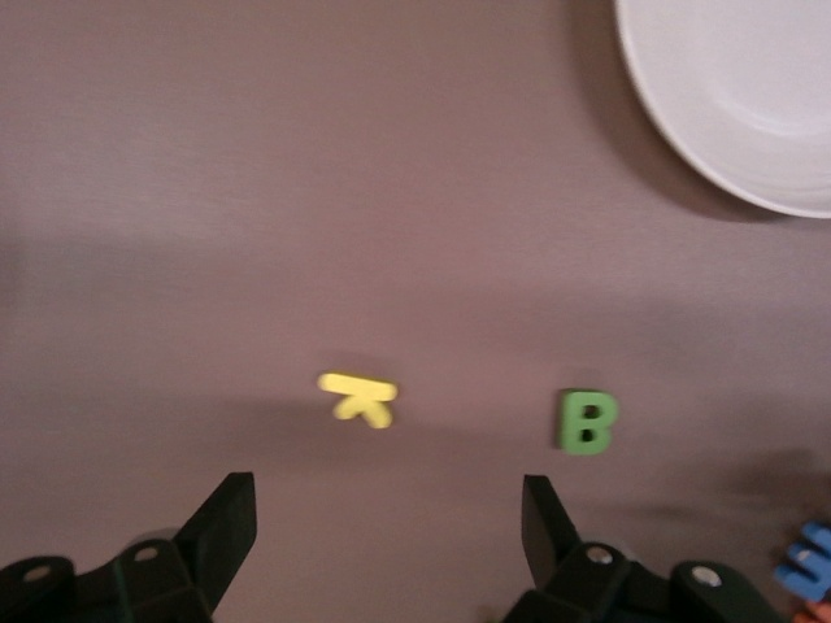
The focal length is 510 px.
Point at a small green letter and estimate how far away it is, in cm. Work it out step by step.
Position in the image: (587, 412)
Edges: (586, 455), (590, 391)
Size in pixels = sqrt((590 - 586)^2 + (455 - 391)^2) = 64 px
Physical size: about 3.1 cm
Depth = focal length * physical size / size in pixels = 510 * 3.1 / 64 = 24.7 cm
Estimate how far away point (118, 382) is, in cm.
23.4
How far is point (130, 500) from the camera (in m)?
0.240
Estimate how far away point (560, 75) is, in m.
0.229
